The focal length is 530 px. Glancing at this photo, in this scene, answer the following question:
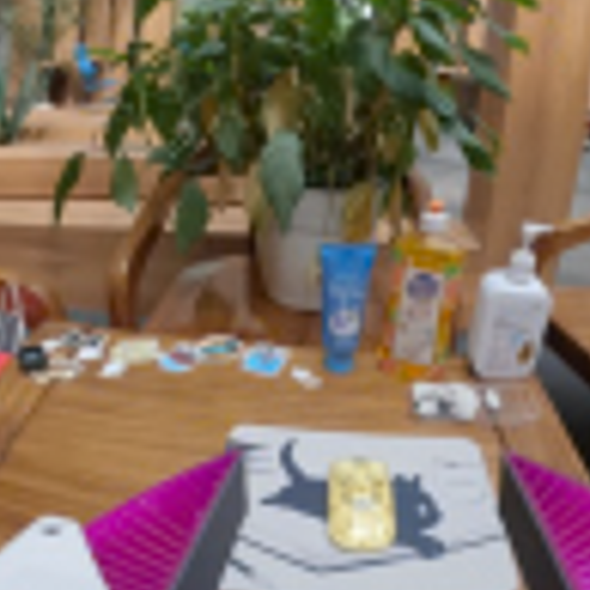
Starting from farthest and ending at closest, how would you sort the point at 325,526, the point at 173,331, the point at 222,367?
the point at 173,331 > the point at 222,367 > the point at 325,526

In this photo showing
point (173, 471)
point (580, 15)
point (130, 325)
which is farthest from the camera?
point (580, 15)

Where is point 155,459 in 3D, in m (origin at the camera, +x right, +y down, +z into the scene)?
(-0.142, 0.162, 0.499)

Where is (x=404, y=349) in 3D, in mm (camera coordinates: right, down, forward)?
(129, 66, 625)

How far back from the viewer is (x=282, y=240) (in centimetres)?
104.3

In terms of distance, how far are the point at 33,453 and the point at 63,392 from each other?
0.108 m

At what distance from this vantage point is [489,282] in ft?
1.989

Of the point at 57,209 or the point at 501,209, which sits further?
the point at 501,209

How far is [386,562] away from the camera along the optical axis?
0.397 m

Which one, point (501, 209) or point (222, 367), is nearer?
point (222, 367)

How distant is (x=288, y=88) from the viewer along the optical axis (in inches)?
35.88

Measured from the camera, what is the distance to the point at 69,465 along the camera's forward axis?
0.479 m

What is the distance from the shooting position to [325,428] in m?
0.553

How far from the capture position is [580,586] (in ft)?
0.268

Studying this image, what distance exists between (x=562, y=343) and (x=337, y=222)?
0.582 meters

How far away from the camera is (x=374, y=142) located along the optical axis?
3.329 ft

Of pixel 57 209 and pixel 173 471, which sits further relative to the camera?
pixel 57 209

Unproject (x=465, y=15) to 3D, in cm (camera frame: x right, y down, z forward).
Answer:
(30.0, -51.6, 84.6)

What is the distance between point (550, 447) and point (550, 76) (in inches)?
53.40

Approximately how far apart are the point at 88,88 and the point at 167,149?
595.1 centimetres

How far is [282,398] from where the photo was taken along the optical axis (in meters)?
0.599

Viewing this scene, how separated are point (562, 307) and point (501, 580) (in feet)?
3.231

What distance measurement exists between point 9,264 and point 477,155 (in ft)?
5.521
